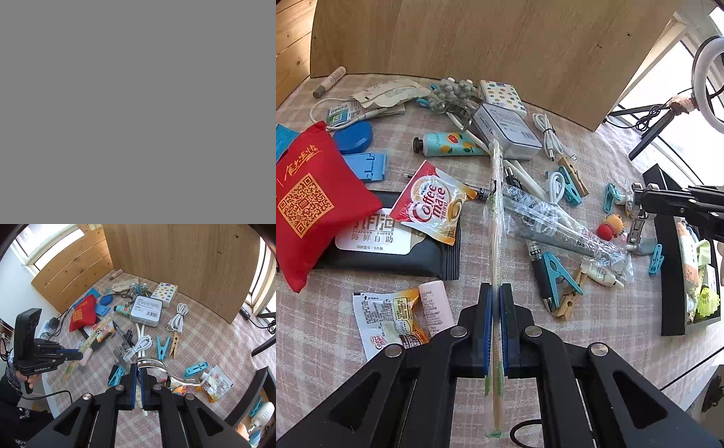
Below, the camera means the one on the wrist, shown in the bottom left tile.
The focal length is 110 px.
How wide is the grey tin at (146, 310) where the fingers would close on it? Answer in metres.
0.069 metres

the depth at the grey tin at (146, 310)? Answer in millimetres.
234 millimetres

